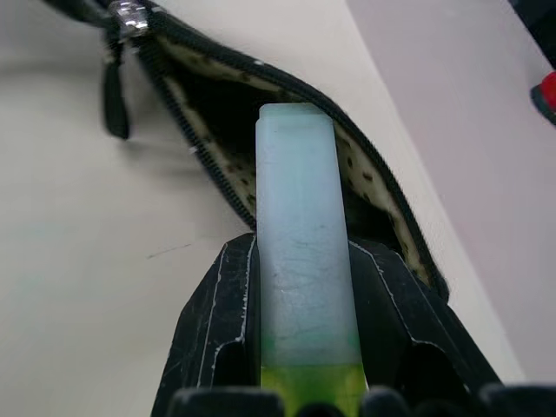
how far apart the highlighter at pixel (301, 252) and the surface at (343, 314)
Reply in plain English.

It's about 1.8 centimeters.

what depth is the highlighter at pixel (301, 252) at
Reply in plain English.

Roughly 8.6 centimeters from the viewpoint.

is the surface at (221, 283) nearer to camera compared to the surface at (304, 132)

yes

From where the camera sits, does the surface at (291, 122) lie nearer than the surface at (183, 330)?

no

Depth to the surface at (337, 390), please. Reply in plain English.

Somewhere near 7.3 centimeters.

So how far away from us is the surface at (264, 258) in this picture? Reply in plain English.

That's 8.7 centimeters.

